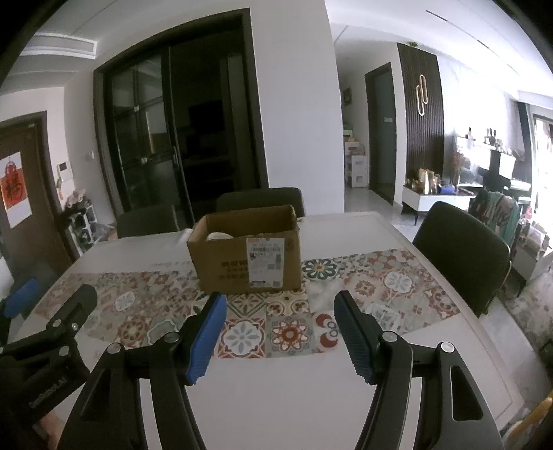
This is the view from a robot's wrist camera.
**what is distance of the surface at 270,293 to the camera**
That's 0.48 metres.

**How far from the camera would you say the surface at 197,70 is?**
Maybe 1.27 metres.

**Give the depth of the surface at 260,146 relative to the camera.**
It's roughly 1.47 metres from the lens.

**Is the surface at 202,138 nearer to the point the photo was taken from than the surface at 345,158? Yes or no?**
yes

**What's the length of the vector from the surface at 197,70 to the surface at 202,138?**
Somewhere around 0.63 metres.

